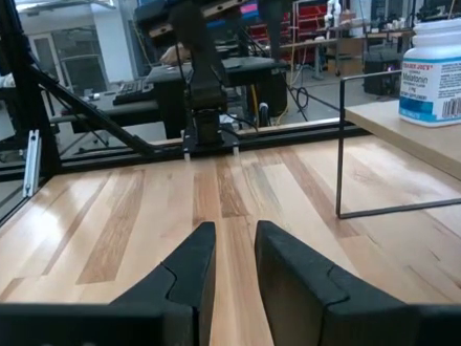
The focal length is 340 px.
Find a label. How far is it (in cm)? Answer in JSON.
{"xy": [436, 81], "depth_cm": 27.6}
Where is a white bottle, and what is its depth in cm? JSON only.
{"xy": [441, 60], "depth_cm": 26.7}
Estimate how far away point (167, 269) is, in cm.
7.1
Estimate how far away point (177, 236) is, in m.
0.459
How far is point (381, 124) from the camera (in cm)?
31.3
